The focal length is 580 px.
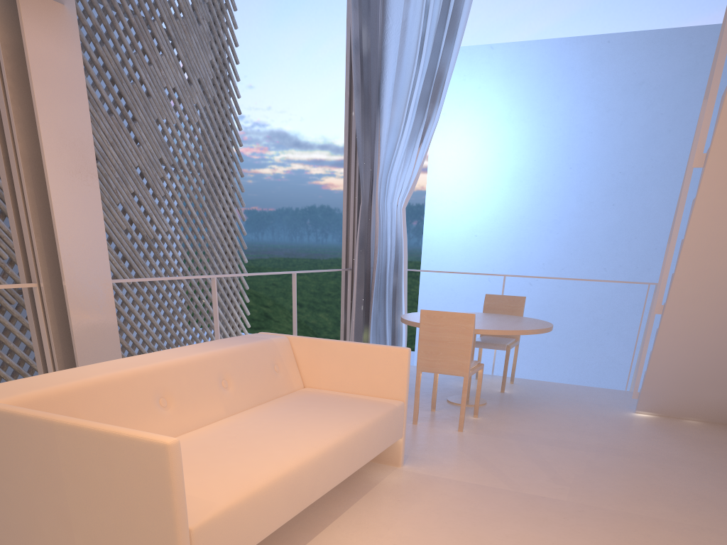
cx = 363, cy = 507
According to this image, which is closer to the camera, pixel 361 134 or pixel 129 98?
pixel 361 134

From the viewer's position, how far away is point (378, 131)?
2.76 m

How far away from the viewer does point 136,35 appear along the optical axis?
367cm

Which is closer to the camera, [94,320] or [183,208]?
[94,320]

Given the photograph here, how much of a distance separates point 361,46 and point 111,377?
2.18 meters

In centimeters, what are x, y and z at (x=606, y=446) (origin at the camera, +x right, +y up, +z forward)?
(84, 21, 201)

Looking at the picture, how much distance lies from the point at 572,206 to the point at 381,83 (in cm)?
621

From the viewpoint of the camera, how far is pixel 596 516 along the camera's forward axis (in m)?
1.48

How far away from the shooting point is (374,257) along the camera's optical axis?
2.97m

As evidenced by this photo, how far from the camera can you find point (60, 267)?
4.68 feet

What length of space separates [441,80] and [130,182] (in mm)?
2180

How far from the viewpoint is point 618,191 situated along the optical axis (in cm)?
759

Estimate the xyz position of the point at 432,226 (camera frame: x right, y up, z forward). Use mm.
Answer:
(1029, 4172, 8683)

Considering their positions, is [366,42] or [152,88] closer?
[366,42]

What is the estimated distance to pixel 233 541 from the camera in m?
1.00

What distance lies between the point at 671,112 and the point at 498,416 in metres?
7.25

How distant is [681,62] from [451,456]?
794 cm

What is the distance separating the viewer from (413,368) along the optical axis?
10.4 feet

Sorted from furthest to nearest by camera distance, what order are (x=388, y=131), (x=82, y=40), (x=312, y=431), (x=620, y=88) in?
1. (x=620, y=88)
2. (x=82, y=40)
3. (x=388, y=131)
4. (x=312, y=431)

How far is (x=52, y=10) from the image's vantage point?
128 centimetres

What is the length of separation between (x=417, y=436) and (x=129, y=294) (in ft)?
9.45

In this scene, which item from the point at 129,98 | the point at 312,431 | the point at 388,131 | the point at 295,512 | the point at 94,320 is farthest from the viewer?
the point at 129,98

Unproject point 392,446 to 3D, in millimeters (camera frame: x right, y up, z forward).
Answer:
(88, 180, 1735)
